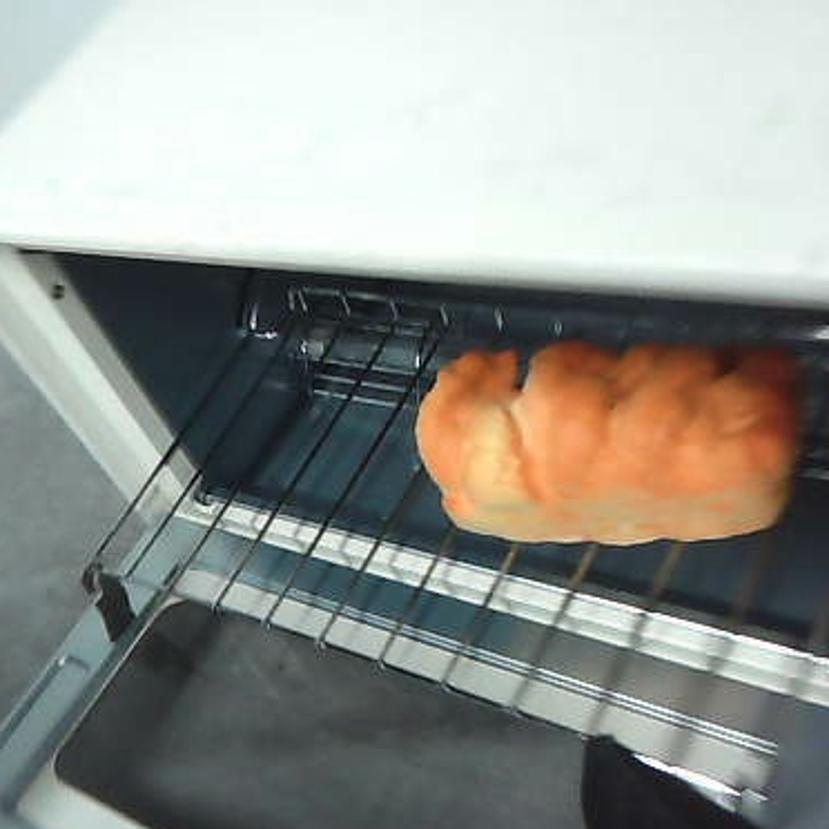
**Question:** After rotating the image 180 degrees, would the bread @ [613, 440] be shown higher than the oven @ [506, 132]?
A: no B: yes
**Answer:** B

**Question:** In a top-to-bottom list of what's in the photo, would the oven @ [506, 132] be placed after the bread @ [613, 440]?
A: no B: yes
**Answer:** A

